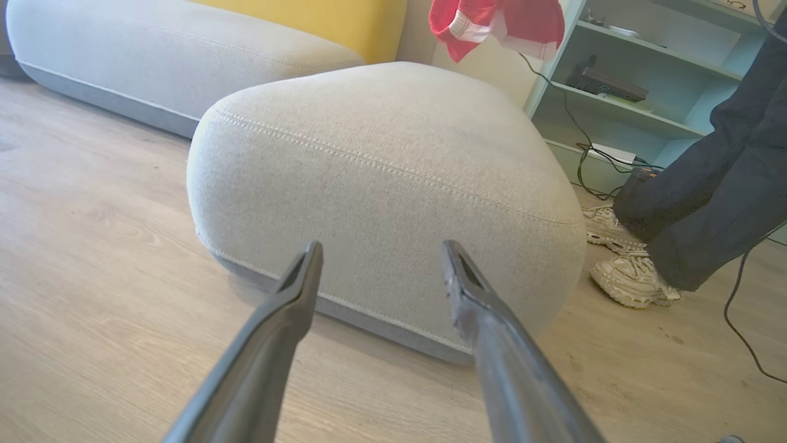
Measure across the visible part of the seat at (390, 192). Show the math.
Actual size ≈ 52.8 cm
Edges: (202, 117), (581, 269)
Size in the image = √((581 - 202)² + (269 - 117)²) = 408 px
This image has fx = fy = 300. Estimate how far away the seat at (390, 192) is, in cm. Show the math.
Distance from the camera = focal length · actual size / size in the image = 300 · 52.8 / 408 = 38.8 cm
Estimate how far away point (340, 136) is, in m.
0.378
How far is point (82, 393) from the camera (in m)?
0.373
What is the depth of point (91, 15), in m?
0.799
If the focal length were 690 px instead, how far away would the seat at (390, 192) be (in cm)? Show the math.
Distance from the camera = focal length · actual size / size in the image = 690 · 52.8 / 408 = 89.3 cm
